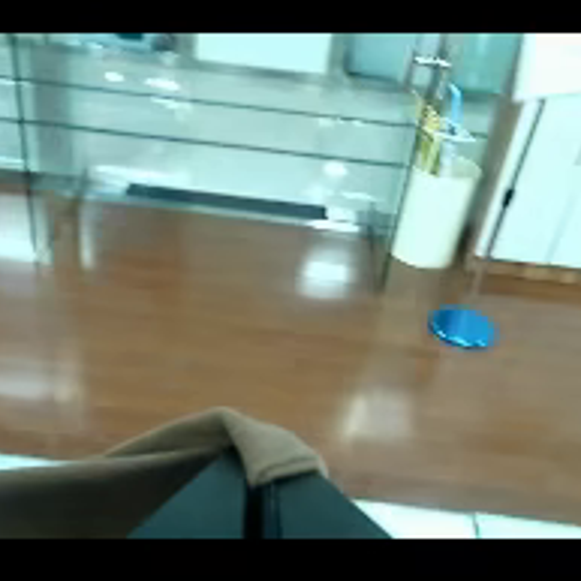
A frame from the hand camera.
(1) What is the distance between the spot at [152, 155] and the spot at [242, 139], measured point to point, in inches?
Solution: 6.9in
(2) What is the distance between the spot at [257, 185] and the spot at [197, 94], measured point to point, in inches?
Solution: 7.9in
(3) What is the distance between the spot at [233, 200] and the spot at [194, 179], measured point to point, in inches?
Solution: 3.4in
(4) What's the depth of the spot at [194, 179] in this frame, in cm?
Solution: 133.8cm
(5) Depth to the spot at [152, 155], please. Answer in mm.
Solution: 1313mm
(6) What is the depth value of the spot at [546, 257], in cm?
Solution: 128.8cm
